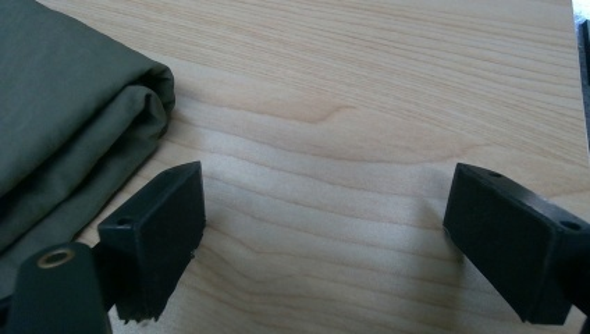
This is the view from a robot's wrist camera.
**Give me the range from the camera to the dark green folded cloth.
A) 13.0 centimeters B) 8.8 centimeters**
B) 8.8 centimeters

